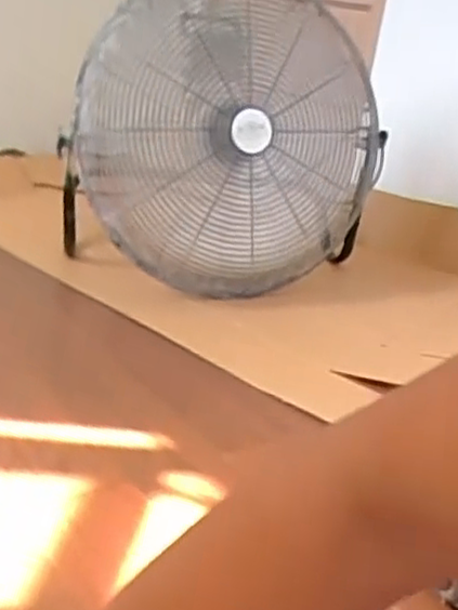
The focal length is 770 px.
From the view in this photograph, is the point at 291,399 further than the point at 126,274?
No

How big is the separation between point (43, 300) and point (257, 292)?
13.80 inches

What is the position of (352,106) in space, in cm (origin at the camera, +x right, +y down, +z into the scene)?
(20.5, -33.0, 129.8)

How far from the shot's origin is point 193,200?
3.930ft

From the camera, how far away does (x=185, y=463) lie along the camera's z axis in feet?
2.816

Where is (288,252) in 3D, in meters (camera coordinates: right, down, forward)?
(0.098, -0.087, 1.284)

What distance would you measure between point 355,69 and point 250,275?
14.95 inches

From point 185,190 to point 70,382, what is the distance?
14.21 inches

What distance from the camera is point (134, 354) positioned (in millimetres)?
1063

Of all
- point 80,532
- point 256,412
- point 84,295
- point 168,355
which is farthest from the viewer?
point 84,295

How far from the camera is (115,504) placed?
0.757 metres

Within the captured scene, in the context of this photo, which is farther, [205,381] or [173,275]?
[173,275]

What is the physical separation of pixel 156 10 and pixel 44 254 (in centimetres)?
45.0

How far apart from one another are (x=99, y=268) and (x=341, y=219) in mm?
418

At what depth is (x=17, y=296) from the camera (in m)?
1.216

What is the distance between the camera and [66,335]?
109.0 centimetres

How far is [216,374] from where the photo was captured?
3.422ft

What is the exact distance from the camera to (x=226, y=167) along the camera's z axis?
3.900ft

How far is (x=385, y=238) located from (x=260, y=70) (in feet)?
1.322

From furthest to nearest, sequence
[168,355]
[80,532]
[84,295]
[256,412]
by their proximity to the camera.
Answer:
[84,295] > [168,355] > [256,412] > [80,532]

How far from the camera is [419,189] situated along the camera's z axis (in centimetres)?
164.6

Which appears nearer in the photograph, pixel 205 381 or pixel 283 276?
pixel 205 381

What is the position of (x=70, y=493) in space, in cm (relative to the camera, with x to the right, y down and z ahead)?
(-16.2, 19.4, 78.7)
